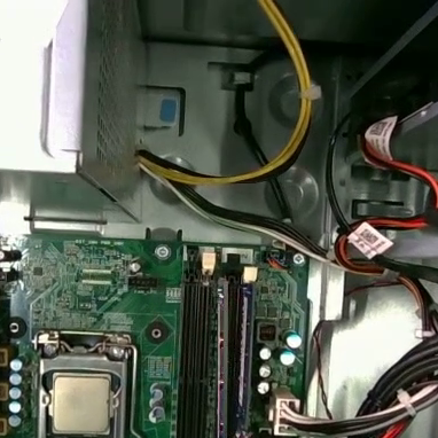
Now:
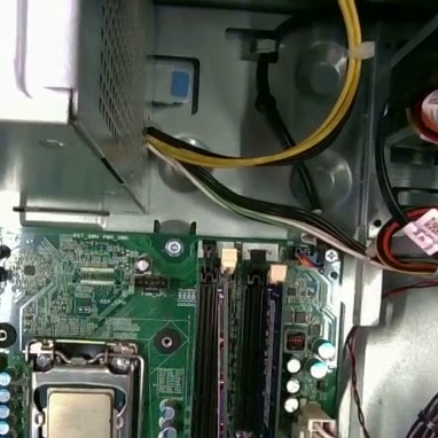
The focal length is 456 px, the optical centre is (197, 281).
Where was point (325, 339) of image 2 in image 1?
[293, 332]
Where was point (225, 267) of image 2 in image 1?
[205, 269]
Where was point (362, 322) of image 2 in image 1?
[327, 317]
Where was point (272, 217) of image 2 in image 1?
[247, 225]
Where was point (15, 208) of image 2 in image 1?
[25, 217]
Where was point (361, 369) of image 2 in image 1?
[327, 358]
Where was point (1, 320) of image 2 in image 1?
[13, 314]
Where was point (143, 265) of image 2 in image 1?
[136, 267]
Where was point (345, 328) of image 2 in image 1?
[312, 322]
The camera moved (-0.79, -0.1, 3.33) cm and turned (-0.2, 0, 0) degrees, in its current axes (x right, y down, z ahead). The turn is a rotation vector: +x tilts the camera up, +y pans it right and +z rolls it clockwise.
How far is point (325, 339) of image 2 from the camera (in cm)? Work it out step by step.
Match in image 1: (293, 332)
Lens distortion: small
Without the rotation = (293, 332) rotated by (0.2, 0, 0) degrees = (293, 330)
Shift in x = 293 − 325 = -32 px
Pixels from centre = 293 − 197 = 96 px
Depth = (focal length × move right − pixels from centre × move ahead) ÷ shift = (456 × (-0.79) − 96 × 3.33) ÷ (-32) = (-360.24 − 319.68) ÷ (-32) = -679.92 ÷ (-32) = 21.2 cm
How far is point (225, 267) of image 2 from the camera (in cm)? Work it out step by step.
Match in image 1: (205, 269)
Lens distortion: small
Without the rotation = (205, 269) rotated by (0.2, 0, 0) degrees = (205, 267)
Shift in x = 205 − 225 = -20 px
Pixels from centre = 205 − 197 = 8 px
Depth = (focal length × move right − pixels from centre × move ahead) ÷ shift = (456 × (-0.79) − 8 × 3.33) ÷ (-20) = (-360.24 − 26.64) ÷ (-20) = -386.88 ÷ (-20) = 19.3 cm
